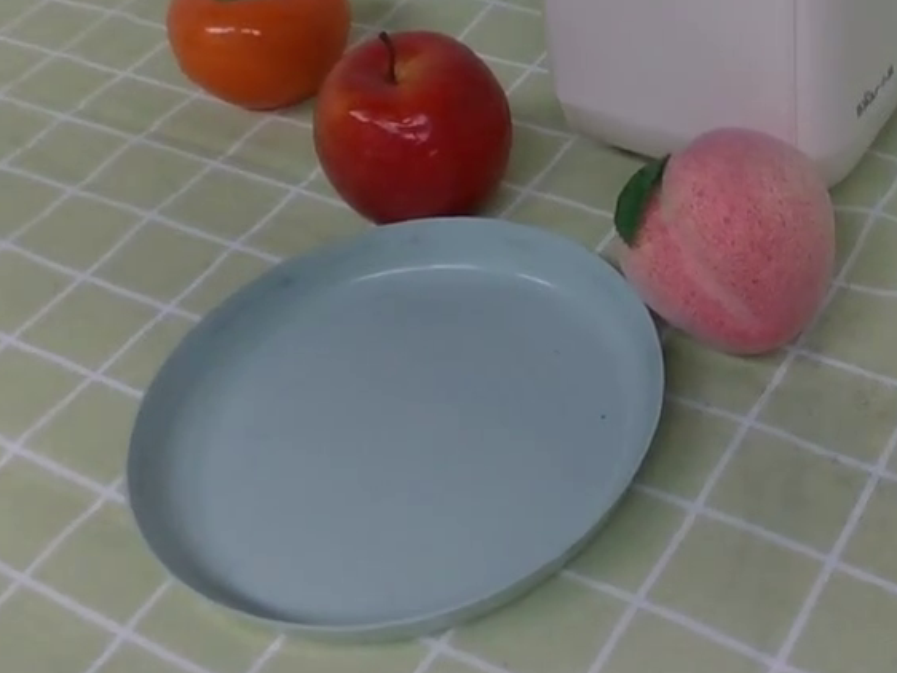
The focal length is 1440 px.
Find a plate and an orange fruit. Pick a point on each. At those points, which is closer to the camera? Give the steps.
Plate: pixel (401, 409), depth: about 52.1 cm
Orange fruit: pixel (260, 5), depth: about 65.3 cm
Depths: 52.1 < 65.3
Answer: plate
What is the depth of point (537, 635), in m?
0.45
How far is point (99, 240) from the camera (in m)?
0.63
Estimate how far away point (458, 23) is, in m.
0.73
